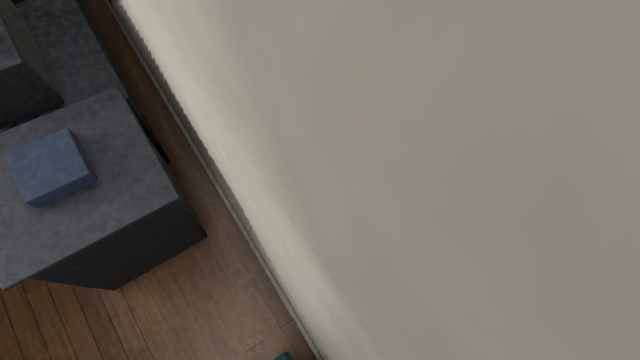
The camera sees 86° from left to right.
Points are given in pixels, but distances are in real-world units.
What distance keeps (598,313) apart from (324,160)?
0.277 meters

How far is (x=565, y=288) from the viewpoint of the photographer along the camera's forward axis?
0.590 ft

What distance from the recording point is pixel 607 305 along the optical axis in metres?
0.163

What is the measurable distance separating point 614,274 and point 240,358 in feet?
9.047

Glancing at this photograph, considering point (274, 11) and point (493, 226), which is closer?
point (493, 226)

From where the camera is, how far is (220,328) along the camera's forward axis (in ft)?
8.394

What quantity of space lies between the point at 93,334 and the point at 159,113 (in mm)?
1844

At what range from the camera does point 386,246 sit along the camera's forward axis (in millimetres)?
365

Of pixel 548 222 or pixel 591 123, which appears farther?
pixel 548 222

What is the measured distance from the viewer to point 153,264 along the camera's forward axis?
2561 millimetres

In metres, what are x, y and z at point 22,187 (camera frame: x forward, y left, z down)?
(1.618, 1.398, 0.035)

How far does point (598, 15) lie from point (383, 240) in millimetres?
280

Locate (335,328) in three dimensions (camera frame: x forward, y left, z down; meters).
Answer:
(1.070, -0.048, 0.461)

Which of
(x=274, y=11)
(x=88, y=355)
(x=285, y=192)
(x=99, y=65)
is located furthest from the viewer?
(x=88, y=355)

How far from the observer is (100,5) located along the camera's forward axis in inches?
137.76

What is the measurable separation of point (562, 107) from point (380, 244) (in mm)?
264

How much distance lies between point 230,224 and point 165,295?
0.704 m

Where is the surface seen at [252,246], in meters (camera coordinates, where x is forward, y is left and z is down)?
(2.685, 0.526, 0.518)

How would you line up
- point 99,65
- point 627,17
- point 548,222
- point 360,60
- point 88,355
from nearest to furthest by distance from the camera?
1. point 627,17
2. point 548,222
3. point 360,60
4. point 99,65
5. point 88,355

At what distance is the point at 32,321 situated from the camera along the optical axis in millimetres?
2435

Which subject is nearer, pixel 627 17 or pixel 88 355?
pixel 627 17

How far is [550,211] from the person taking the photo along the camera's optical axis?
6.45 inches

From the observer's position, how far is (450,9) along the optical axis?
15.6 cm
